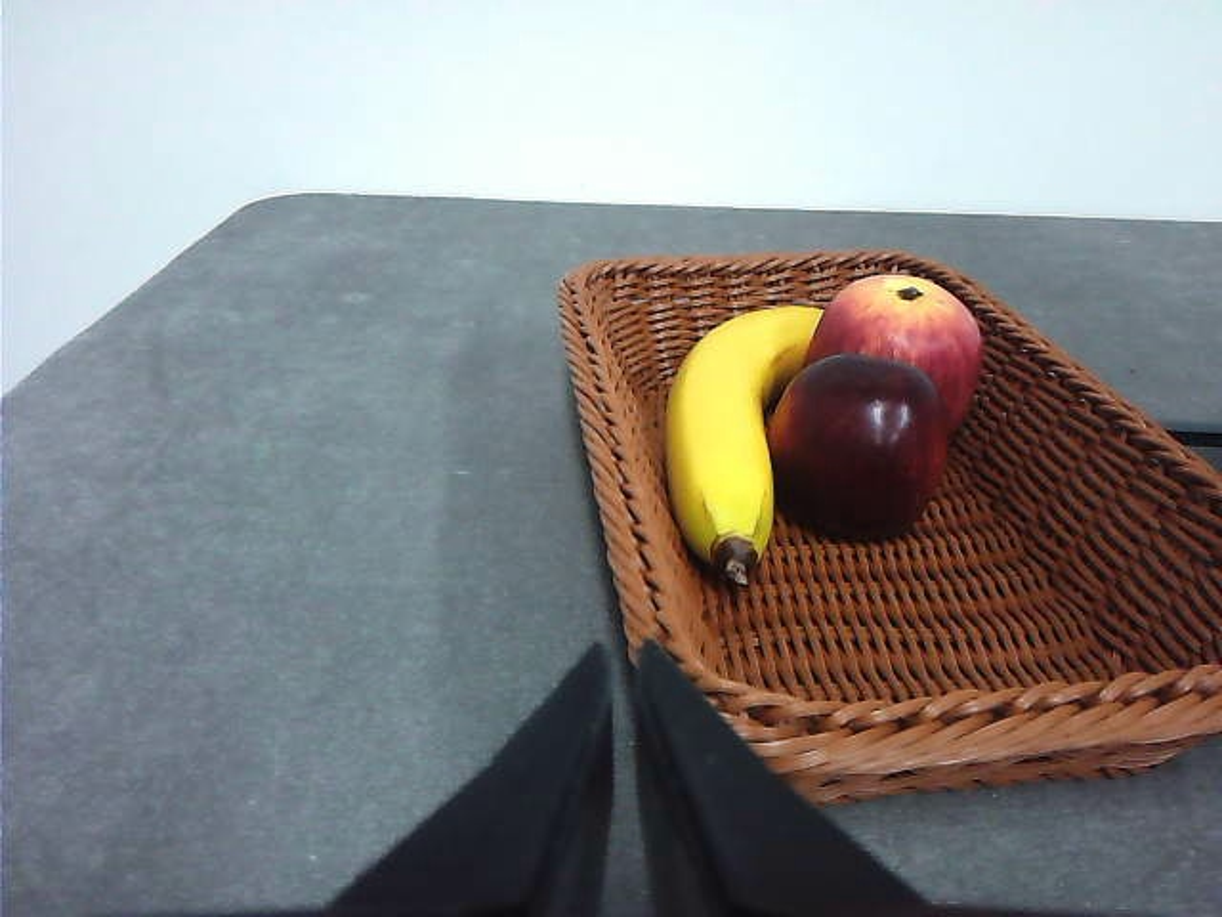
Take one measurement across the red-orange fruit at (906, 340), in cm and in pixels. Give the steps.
True size ≈ 6.8 cm
Edge pixels: (829, 301), (976, 377)
Size in the image = sqrt((976 - 829)^2 + (377 - 301)^2) = 165 px
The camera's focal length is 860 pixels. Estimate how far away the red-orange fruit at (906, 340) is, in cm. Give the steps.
Distance = focal length * true size / size in the image = 860 * 6.8 / 165 = 35.4 cm
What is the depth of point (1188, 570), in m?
0.27
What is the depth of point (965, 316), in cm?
35.9
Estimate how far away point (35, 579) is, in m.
0.32
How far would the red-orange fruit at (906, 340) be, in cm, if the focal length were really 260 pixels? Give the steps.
Distance = focal length * true size / size in the image = 260 * 6.8 / 165 = 10.7 cm
